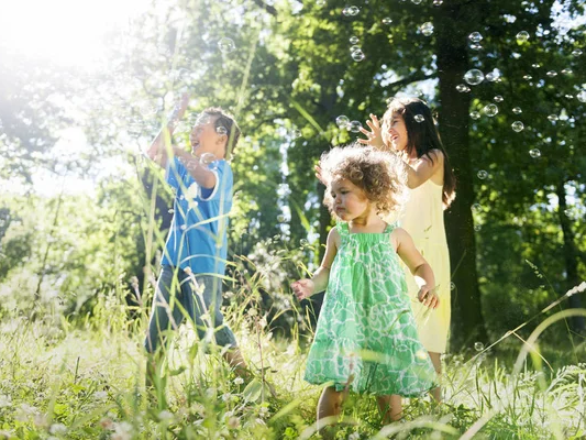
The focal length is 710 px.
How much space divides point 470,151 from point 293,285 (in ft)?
29.6

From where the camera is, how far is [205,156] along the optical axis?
433 cm

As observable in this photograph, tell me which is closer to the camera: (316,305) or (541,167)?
(316,305)

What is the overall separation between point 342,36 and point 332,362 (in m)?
9.75

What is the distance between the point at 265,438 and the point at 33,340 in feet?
9.61

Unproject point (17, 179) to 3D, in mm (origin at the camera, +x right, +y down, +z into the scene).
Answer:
(-7495, -1090, 19187)

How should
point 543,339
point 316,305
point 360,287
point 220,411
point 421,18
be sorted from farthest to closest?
1. point 543,339
2. point 421,18
3. point 316,305
4. point 360,287
5. point 220,411

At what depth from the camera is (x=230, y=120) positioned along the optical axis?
15.2 feet

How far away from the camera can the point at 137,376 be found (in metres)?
2.38

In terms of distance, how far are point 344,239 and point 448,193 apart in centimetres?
183

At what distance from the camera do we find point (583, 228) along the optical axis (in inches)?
682

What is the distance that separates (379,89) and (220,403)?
33.4 ft

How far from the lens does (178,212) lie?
441 centimetres

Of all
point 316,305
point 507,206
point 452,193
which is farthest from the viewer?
point 507,206

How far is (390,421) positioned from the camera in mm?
3103

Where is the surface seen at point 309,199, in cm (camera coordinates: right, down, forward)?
(39, -48, 1671)

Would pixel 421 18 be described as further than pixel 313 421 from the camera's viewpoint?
Yes

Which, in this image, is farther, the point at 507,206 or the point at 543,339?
the point at 543,339

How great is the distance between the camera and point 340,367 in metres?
2.94

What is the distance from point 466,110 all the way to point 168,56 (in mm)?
8698

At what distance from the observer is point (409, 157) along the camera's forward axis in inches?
180

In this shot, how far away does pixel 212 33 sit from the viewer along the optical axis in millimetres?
19056

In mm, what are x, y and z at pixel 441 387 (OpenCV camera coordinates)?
(815, 921, 3927)
